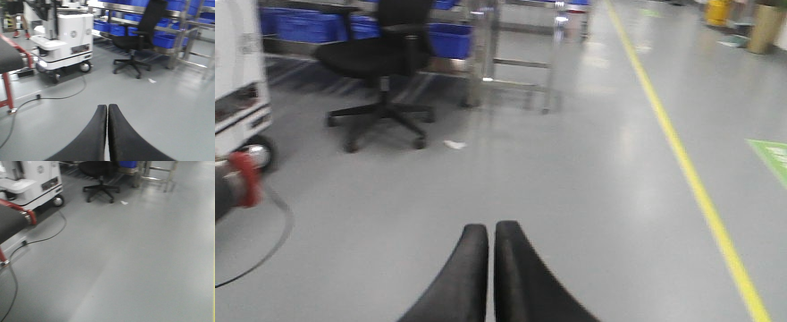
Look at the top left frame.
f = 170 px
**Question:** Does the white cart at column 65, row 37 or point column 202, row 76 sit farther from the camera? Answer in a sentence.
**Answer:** Point column 202, row 76 is further away.

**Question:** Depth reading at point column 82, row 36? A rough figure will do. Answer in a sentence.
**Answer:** Its depth is about 7 feet.

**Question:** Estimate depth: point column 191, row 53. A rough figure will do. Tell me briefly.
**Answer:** Around 10 feet.

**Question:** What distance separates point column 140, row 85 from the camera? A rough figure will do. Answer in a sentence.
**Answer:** I'd say 7 feet.

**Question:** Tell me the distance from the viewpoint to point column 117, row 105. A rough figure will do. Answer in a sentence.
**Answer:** It's 6 feet away.

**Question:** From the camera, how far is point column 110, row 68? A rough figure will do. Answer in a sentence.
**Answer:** Point column 110, row 68 sits about 9 feet away.

